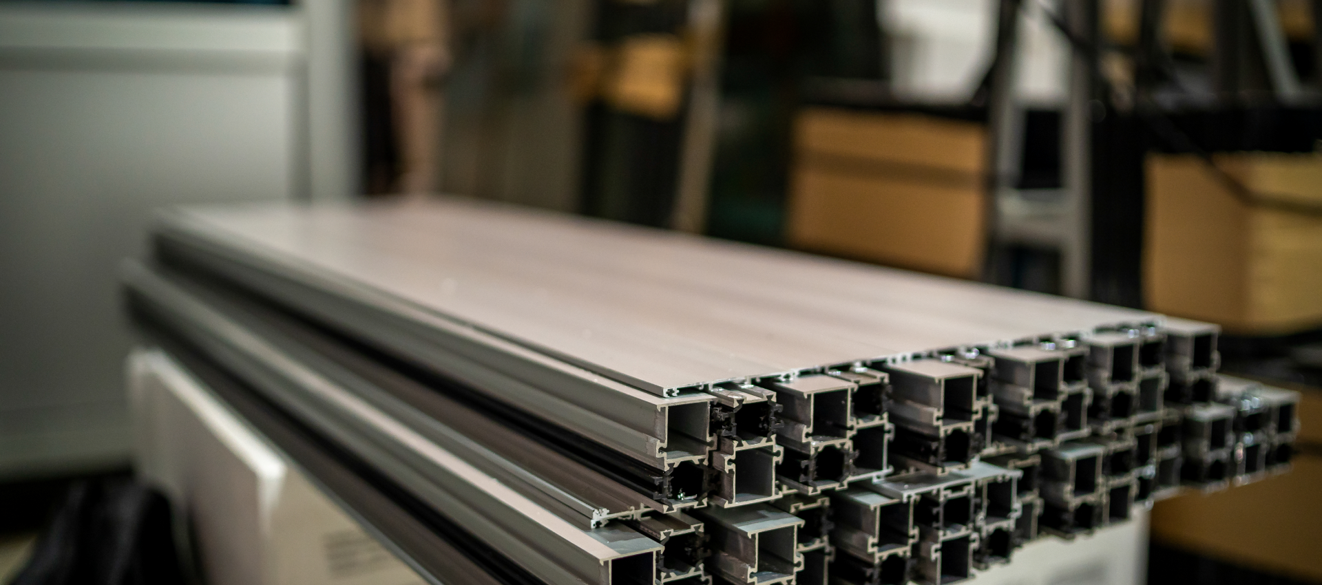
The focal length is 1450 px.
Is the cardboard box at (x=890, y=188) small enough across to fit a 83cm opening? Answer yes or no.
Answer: Yes
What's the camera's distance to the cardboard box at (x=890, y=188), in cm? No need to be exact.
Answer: Approx. 339cm
